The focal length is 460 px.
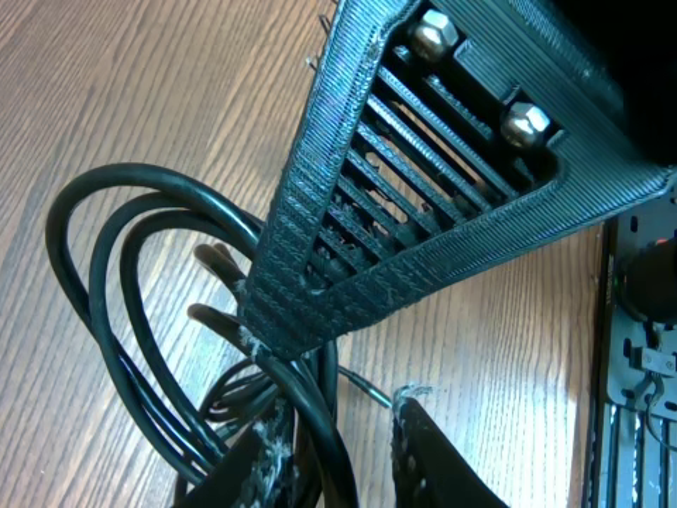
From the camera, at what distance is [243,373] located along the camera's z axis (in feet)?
1.144

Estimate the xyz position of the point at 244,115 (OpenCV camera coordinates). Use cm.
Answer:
(-8.5, -12.7, 42.2)

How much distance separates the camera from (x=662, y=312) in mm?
327

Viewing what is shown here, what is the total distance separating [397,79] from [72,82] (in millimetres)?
441

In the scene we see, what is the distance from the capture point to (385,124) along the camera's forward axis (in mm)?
79

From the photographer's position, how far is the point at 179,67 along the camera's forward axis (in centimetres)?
43.3

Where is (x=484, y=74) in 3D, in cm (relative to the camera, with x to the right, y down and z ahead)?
(2.3, -2.8, 7.1)

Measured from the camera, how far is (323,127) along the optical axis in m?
0.079

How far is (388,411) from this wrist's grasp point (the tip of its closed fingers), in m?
0.270

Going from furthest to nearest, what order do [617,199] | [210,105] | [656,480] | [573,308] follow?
[210,105] → [573,308] → [656,480] → [617,199]

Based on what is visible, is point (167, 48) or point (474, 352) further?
point (167, 48)

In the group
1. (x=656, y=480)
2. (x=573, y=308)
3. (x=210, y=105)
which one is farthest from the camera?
(x=210, y=105)

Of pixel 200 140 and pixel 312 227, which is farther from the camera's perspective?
pixel 200 140

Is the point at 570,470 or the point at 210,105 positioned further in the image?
the point at 210,105

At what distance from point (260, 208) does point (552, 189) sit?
336 millimetres

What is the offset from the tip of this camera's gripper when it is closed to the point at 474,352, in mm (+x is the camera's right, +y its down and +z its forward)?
(108, 46, 273)

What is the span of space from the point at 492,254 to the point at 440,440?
33mm

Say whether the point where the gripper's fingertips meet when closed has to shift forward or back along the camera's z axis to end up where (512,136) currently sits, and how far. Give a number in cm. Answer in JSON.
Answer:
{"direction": "back", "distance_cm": 2.1}

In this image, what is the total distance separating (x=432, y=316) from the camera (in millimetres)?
375

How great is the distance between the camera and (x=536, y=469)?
0.343 m

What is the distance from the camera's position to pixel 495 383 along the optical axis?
0.362 metres

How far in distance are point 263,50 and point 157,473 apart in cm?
37.7

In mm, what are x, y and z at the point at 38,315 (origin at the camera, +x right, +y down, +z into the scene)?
(-225, 46, 350)

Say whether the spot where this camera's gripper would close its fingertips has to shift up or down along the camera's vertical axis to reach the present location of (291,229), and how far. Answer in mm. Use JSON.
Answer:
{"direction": "up", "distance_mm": 38}

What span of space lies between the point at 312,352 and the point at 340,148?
0.048 metres

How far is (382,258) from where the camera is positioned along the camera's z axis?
85 millimetres

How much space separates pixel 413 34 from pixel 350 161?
0.023m
